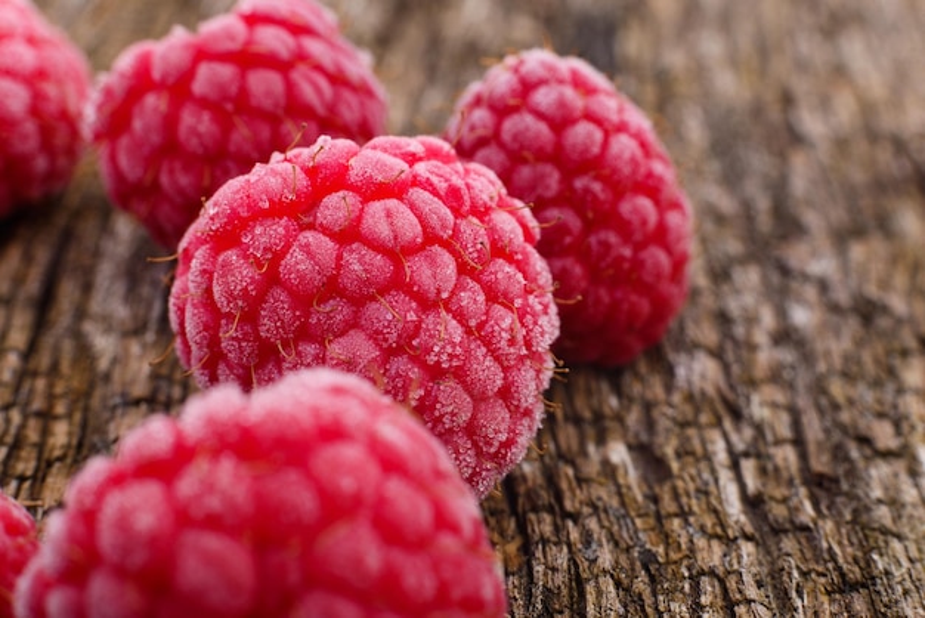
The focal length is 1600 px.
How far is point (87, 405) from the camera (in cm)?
10.2
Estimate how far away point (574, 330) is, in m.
0.102
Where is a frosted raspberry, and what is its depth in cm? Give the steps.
Pixel: (377, 287)
Endpoints: (194, 222), (548, 349)
Size in pixels = √((548 − 194)² + (349 − 222)²) = 376 px
True size ≈ 2.0 cm
Depth = focal length × true size ÷ size in pixels = 1600 × 2.0 ÷ 376 = 8.5 cm
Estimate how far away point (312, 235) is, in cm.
8.4
